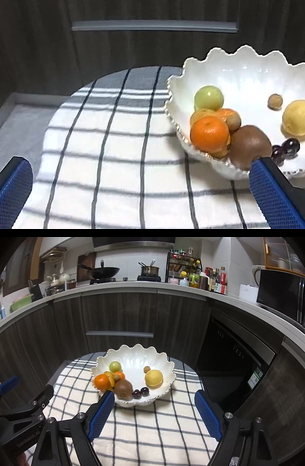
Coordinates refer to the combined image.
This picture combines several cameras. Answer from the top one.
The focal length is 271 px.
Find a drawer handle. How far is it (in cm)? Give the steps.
Location: (155, 26)
Endpoints: (72, 25), (237, 27)
Size in pixels = √((237 − 72)² + (27 − 25)²) = 165 px
True size ≈ 58.8 cm
Depth = focal length × true size ÷ size in pixels = 271 × 58.8 ÷ 165 = 96.6 cm
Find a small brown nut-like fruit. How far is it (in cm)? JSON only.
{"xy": [275, 102], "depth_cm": 41.9}
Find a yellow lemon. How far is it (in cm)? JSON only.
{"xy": [299, 117], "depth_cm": 34.6}
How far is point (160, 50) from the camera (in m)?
0.964
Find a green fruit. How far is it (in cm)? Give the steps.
Location: (209, 98)
Endpoints: (194, 98), (223, 97)
Size in pixels = √((223 − 194)² + (98 − 97)²) = 29 px
True size ≈ 4.7 cm
Depth = focal length × true size ÷ size in pixels = 271 × 4.7 ÷ 29 = 43.9 cm
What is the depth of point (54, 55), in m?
1.045
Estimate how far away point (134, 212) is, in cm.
30.8
